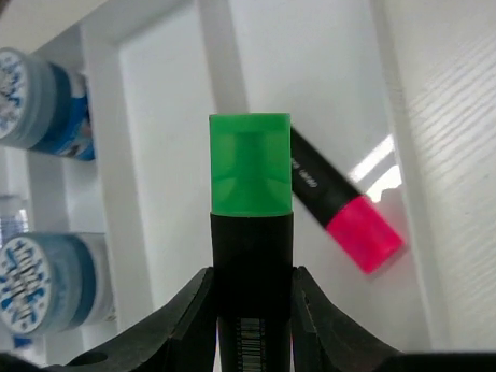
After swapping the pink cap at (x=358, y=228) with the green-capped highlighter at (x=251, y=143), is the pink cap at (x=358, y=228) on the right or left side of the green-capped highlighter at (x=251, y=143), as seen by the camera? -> left
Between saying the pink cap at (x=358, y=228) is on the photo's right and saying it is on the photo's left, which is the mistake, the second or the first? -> the second
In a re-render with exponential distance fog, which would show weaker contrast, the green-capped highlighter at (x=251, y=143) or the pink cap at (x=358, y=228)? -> the pink cap
